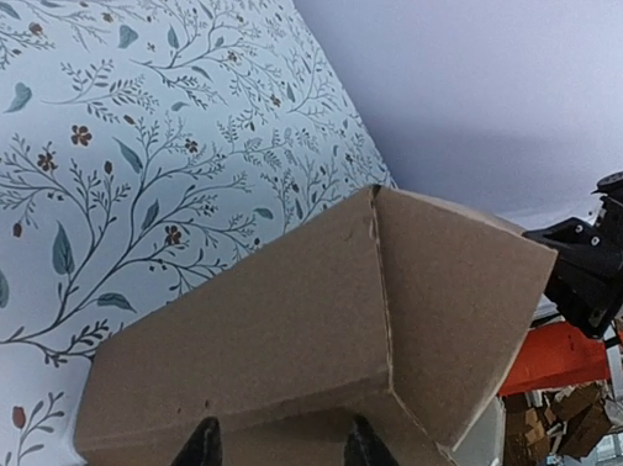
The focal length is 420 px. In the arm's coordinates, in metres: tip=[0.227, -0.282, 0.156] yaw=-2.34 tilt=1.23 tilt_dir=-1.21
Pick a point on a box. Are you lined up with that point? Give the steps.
Box: at (387, 312)
Spot straight below the gripper: (51, 430)
Offset right in the image ≈ 0.009 m
Offset up in the image ≈ 0.030 m
Image right, in the arm's axes = (cos(yaw), sin(yaw)) = (cos(-2.34), sin(-2.34)) = (-0.696, -0.718)
Image up, in the arm's axes = (-sin(yaw), cos(yaw)) = (0.718, -0.696)
Move = offset right × image right + offset up × image up = 0.009 × (-0.696, -0.718) + 0.030 × (0.718, -0.696) = (0.015, -0.027) m
Target = tip + move = (0.227, -0.282) + (0.015, -0.027) = (0.242, -0.309) m
Distance to move = √(0.015² + (-0.027)²) = 0.031 m
Lined up (within 0.02 m)? 0.031 ≥ 0.02, so no
